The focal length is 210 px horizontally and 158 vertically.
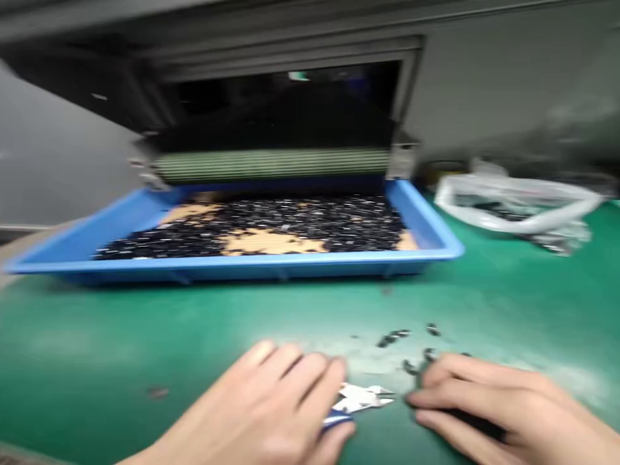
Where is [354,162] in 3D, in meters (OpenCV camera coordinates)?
(0.081, -0.168, 0.373)

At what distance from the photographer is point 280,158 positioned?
0.37m

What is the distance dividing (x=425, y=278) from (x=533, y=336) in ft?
0.39

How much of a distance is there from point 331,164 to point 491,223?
29.5cm

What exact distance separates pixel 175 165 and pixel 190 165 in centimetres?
2.8

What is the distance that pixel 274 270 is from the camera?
0.27 m

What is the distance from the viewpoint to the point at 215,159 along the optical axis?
0.38 meters

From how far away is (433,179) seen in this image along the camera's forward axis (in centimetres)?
50.0

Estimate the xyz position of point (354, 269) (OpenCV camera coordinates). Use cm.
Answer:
(5.6, 6.2, 25.6)

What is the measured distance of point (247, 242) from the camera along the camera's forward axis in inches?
14.23

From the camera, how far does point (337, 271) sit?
10.23 inches

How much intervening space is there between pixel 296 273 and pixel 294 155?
270mm

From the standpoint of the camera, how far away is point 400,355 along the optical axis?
0.20 meters

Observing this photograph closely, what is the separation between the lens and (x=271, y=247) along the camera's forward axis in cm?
34.2

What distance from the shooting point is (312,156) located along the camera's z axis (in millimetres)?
365

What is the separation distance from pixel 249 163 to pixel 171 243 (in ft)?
0.75

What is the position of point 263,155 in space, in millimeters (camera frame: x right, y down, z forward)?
(-82, -182, 371)

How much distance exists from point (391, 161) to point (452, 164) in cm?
25.2
